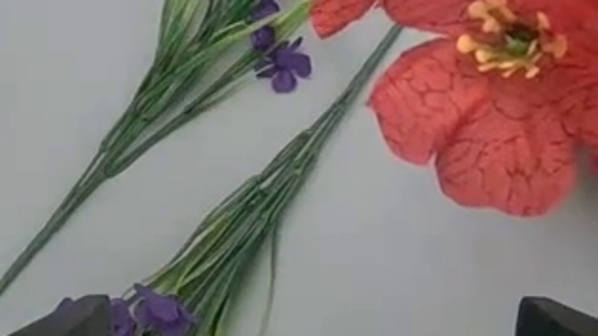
What distance is the surface at 264,175 from the camera at?
34.8 cm
How far away does the surface at 245,95 sit from the point where this was shot?
38.0 cm
What's the as-the-crow-flies distance from the surface at 335,137 to the surface at 245,95?
6.3 cm
Where along the depth axis is the surface at 386,223, counting from the camera?
33.2 cm
